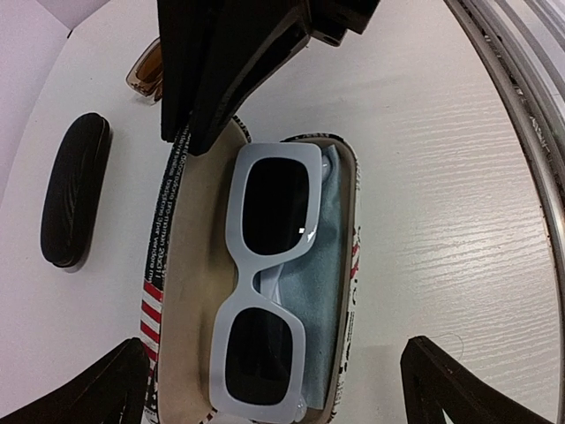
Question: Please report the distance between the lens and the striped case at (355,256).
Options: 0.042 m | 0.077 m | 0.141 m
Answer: 0.141 m

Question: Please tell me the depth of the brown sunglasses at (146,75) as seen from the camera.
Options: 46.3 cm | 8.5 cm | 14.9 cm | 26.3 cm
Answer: 26.3 cm

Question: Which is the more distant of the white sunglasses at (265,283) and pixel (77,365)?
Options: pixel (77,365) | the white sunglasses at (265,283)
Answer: pixel (77,365)

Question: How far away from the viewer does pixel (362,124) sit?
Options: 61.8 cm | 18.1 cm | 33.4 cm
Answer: 18.1 cm

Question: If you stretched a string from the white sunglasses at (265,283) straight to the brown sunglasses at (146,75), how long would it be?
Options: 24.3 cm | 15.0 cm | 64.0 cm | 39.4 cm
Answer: 24.3 cm

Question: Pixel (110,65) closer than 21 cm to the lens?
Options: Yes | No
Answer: No

